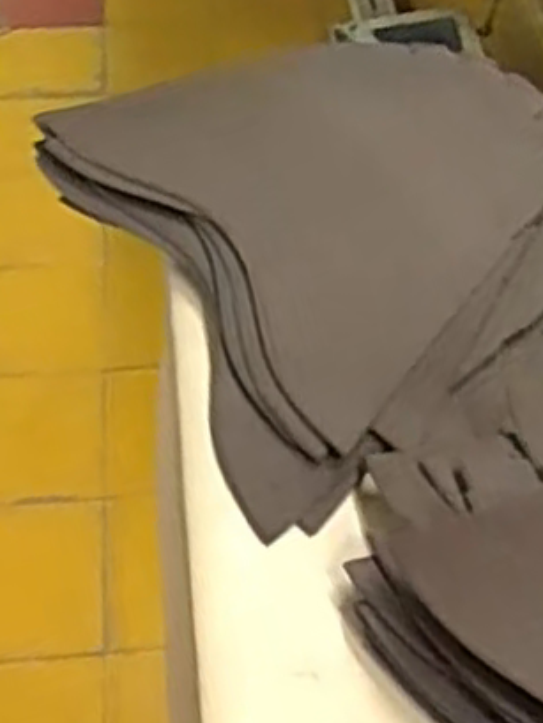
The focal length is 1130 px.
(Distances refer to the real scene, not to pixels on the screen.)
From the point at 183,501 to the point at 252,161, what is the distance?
20.7cm

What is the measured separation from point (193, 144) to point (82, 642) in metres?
0.767

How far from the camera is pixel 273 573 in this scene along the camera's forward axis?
0.472m

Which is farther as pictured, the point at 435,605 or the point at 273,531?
the point at 273,531

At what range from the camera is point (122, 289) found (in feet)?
5.004

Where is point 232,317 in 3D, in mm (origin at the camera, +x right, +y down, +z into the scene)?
(-19, -21, 543)

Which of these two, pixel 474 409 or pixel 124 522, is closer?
pixel 474 409

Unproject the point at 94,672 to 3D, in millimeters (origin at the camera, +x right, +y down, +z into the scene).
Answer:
(-188, 330, 1228)

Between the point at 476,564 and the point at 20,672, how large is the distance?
2.950 feet

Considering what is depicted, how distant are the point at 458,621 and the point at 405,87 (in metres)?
0.304

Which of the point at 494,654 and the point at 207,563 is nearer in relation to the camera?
the point at 494,654

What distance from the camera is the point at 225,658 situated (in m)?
0.451

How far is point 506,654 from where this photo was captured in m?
0.422

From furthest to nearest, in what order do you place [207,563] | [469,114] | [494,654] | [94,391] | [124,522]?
[94,391]
[124,522]
[469,114]
[207,563]
[494,654]

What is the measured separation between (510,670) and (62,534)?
0.949 metres

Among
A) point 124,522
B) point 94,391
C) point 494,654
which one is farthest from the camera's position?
point 94,391

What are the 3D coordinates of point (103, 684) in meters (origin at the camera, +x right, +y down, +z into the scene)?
(-0.177, 0.340, 1.220)

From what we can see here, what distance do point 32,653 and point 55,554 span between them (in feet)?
0.372

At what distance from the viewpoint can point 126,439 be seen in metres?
1.485

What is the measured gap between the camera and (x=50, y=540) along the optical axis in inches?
51.52

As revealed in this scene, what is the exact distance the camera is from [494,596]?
16.90 inches

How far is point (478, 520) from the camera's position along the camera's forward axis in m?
0.445

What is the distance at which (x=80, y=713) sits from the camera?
1.206m
